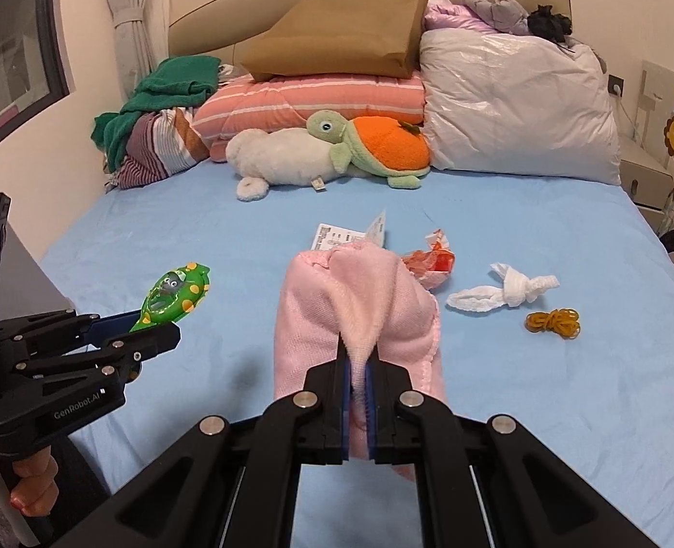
Prompt: How far is the pink cloth located at (355,304) from where the picture was taken (metres)?
Response: 0.115 metres

Prompt: Work out how far the brown paper bag located at (341,37) is from the camera's viewpoint. [metres]
Response: 0.488 metres

Prompt: Please compute the straight-line distance between the white knotted tissue located at (506,291) and the spot at (591,225). [metres]
Response: 0.283 metres

Prompt: Of the two, the white knotted tissue located at (506,291) and the spot at (591,225), which one is farther back?
Response: The spot at (591,225)

Prompt: Which is more close to camera, the spot at (388,281) or the spot at (391,476)?
Response: The spot at (388,281)

Prompt: closer to camera: the spot at (481,110) or the spot at (226,73)?
Response: The spot at (481,110)

